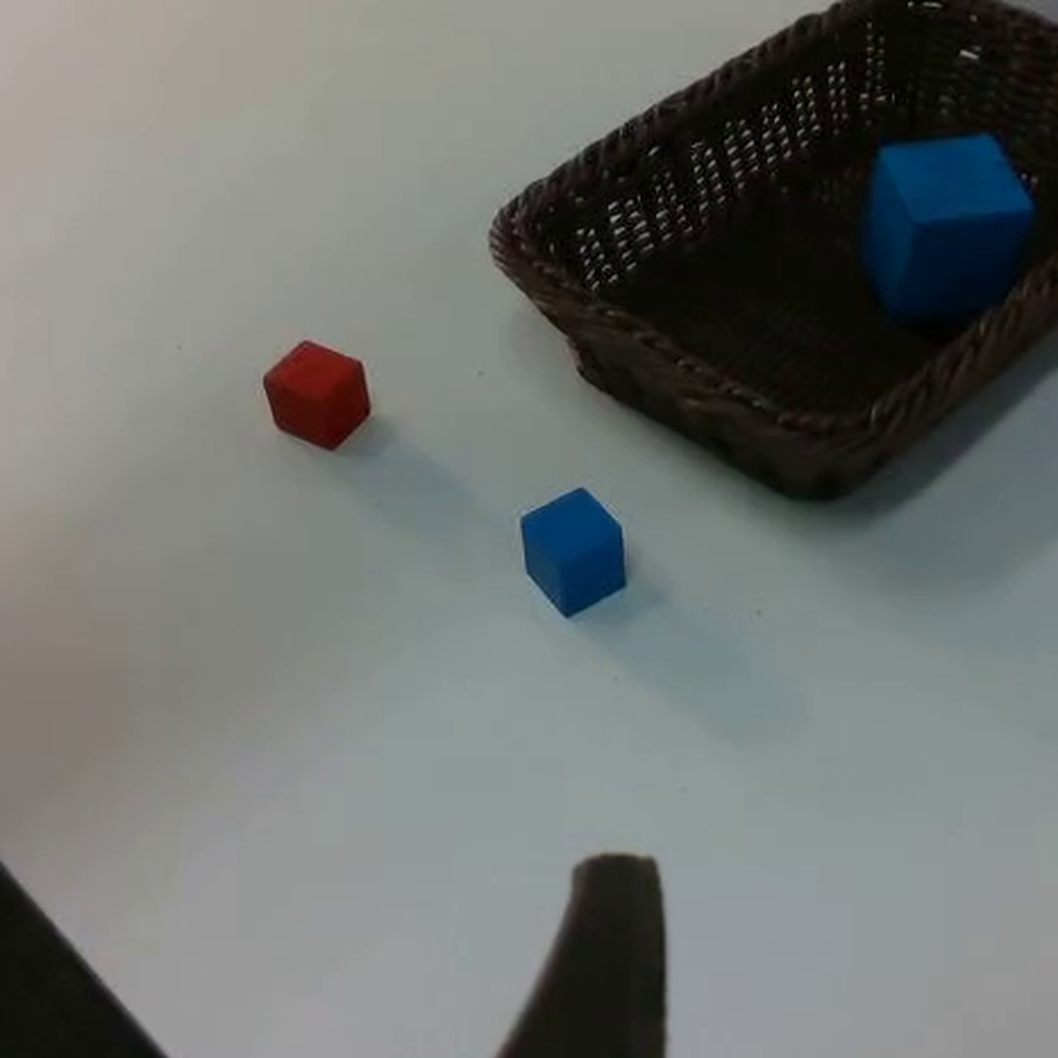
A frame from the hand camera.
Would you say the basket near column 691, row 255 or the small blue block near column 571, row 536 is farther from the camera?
basket
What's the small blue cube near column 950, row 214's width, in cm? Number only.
6.7
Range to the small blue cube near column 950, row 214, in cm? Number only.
54.1
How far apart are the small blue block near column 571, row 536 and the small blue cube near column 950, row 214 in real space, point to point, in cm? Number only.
20.2
